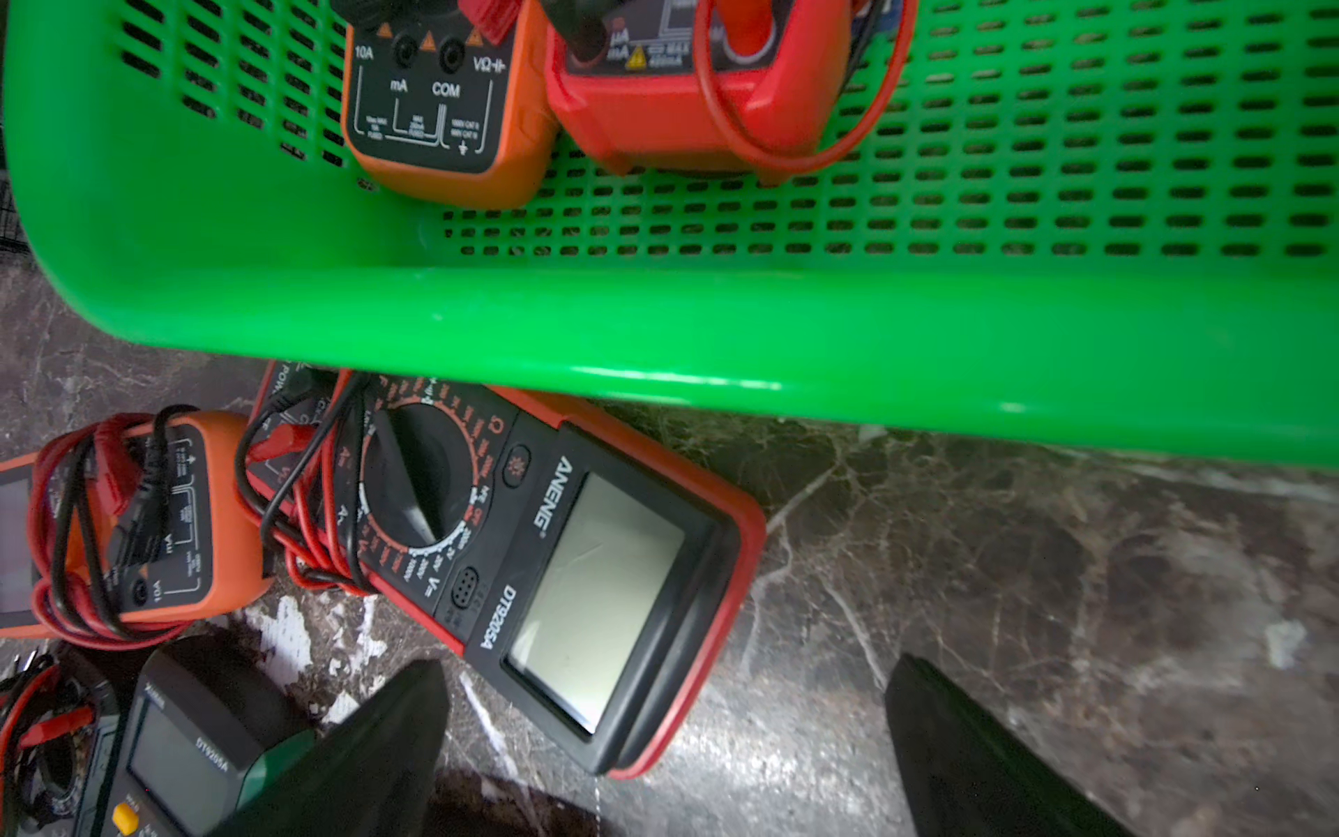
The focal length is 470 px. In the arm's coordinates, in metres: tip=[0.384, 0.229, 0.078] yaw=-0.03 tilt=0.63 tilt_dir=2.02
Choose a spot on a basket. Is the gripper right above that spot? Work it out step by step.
Basket: pixel (725, 347)
Where the gripper would land: (707, 631)
Gap right in the picture ≈ 0.019 m
Gap up in the picture ≈ 0.056 m
Picture right, in the arm's axes = (cos(yaw), sin(yaw)) = (cos(-0.03), sin(-0.03)) = (1.000, -0.030)
Picture up, in the arm's axes = (-sin(yaw), cos(yaw)) = (0.030, 1.000)
Move = gap right × picture right + gap up × picture up = 0.019 × (1.000, -0.030) + 0.056 × (0.030, 1.000) = (0.021, 0.055) m
New position = tip + move = (0.384, 0.229) + (0.021, 0.055) = (0.405, 0.284) m
Distance to move = √(0.021² + 0.055²) = 0.059 m
Lined up (within 0.02 m)? 0.059 ≥ 0.02, so no
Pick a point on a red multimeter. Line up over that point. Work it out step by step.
Red multimeter: pixel (508, 551)
Where the gripper would land: (707, 631)
Gap right in the picture ≈ -0.062 m
Gap up in the picture ≈ 0.017 m
Picture right, in the arm's axes = (cos(yaw), sin(yaw)) = (cos(-0.03), sin(-0.03)) = (1.000, -0.030)
Picture up, in the arm's axes = (-sin(yaw), cos(yaw)) = (0.030, 1.000)
Move = gap right × picture right + gap up × picture up = -0.062 × (1.000, -0.030) + 0.017 × (0.030, 1.000) = (-0.061, 0.019) m
New position = tip + move = (0.384, 0.229) + (-0.061, 0.019) = (0.323, 0.248) m
Distance to move = √((-0.061)² + 0.019²) = 0.064 m
Lined up before the move (within 0.02 m)? 0.064 ≥ 0.02, so no
